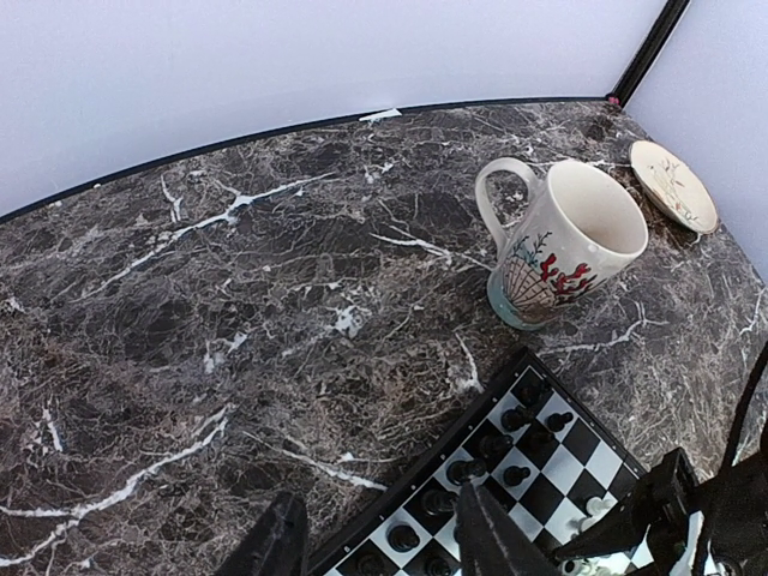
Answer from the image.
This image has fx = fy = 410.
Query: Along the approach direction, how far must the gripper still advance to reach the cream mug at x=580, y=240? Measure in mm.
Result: I'd say 179 mm.
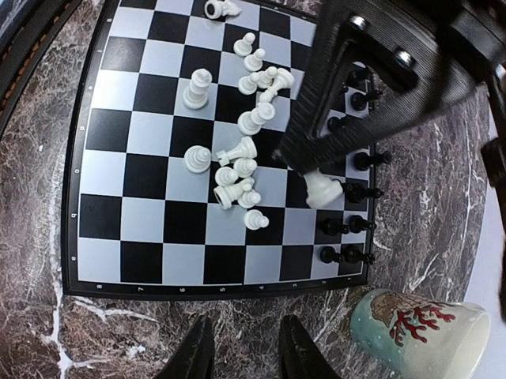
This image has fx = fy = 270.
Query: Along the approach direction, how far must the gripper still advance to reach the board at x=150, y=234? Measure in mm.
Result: I'd say 91 mm.
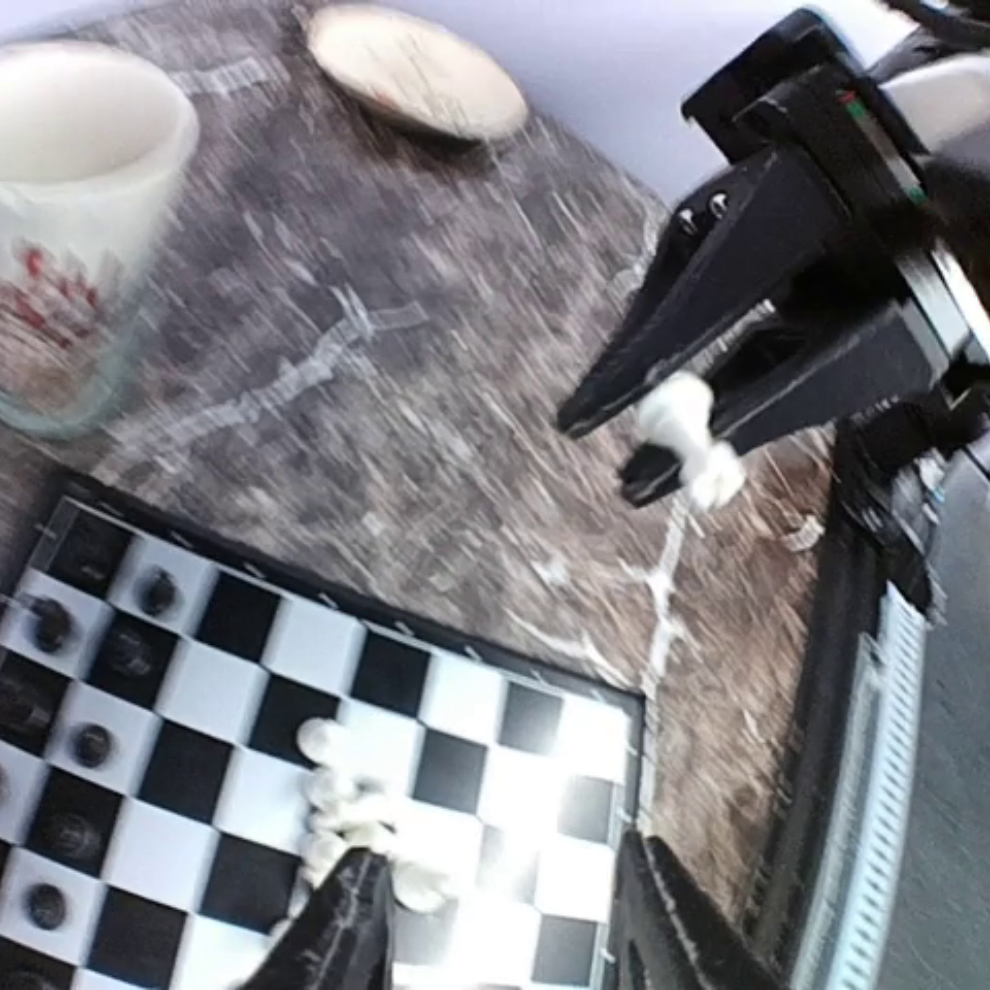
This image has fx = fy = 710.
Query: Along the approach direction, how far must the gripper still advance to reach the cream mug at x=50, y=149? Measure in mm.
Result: I'd say 180 mm.
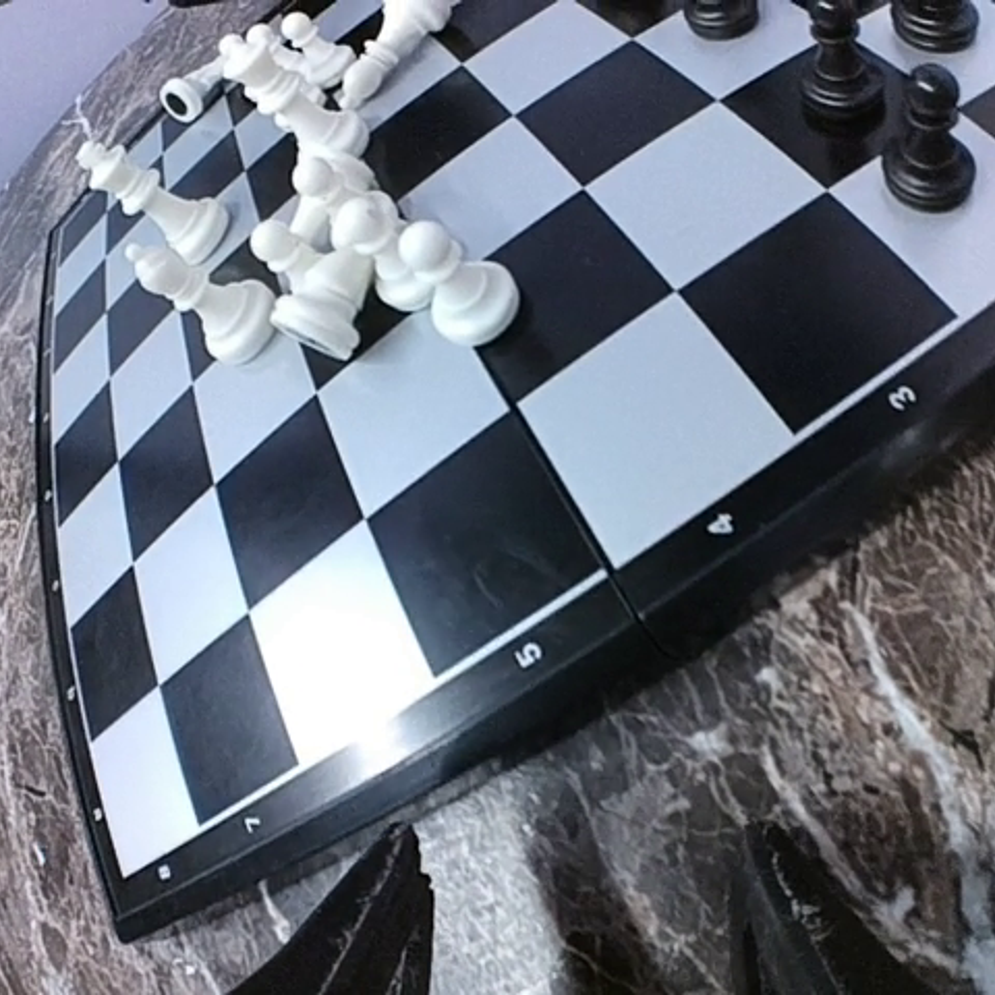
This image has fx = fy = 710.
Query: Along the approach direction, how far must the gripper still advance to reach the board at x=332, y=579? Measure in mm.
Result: I'd say 38 mm.
